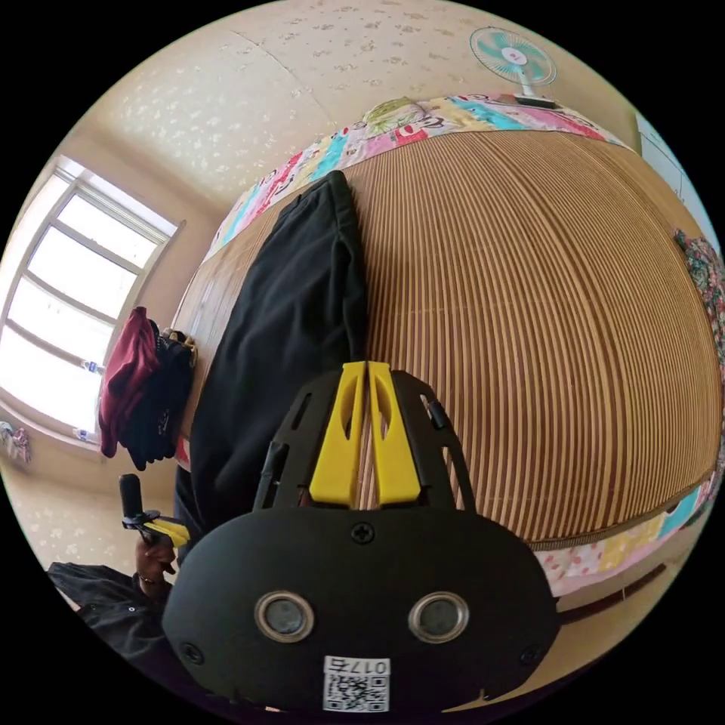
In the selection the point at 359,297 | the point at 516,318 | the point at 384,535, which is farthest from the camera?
the point at 359,297

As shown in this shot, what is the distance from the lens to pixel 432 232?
238 millimetres

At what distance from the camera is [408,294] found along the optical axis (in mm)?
230

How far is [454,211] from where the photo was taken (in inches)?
9.23

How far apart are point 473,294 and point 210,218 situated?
2.128m

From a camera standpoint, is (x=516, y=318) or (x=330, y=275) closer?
(x=516, y=318)

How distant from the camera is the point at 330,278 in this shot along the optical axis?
0.270m

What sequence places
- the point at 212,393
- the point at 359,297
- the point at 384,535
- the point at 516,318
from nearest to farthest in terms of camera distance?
the point at 384,535, the point at 516,318, the point at 359,297, the point at 212,393

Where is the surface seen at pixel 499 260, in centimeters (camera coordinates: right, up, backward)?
(15.0, 12.1, -18.8)

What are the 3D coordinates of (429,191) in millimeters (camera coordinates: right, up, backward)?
(108, 294, -268)

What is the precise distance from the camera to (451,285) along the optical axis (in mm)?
208

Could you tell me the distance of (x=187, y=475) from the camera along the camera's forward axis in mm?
413

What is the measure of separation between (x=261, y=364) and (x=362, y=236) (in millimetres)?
254

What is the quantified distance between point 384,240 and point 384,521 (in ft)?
1.061

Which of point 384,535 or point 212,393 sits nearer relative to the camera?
point 384,535

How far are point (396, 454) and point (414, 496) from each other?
1.6 centimetres

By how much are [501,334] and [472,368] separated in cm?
4.4

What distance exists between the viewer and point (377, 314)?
9.54 inches

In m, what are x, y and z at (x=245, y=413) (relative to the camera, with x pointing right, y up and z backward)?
(-0.180, -0.065, -0.292)

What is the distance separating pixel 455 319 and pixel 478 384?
68mm

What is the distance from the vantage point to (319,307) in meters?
0.274

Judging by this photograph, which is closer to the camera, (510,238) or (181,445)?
(510,238)

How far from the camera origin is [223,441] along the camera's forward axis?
299 mm
